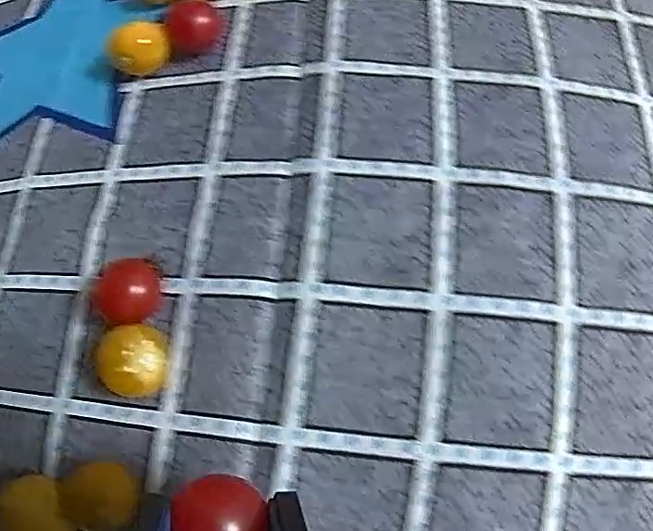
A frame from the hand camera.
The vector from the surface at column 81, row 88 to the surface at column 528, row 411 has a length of 20.9 centimeters.
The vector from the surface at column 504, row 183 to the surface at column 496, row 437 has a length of 8.0 centimeters.
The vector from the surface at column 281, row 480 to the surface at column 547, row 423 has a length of 7.9 centimeters.
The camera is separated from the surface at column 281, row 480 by 15.3 centimeters.
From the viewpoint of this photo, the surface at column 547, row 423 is 15.1 centimeters away.
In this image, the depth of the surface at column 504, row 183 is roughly 17.9 centimeters.
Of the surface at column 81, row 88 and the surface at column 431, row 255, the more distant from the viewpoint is the surface at column 81, row 88.
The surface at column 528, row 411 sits 15.3 centimeters from the camera.
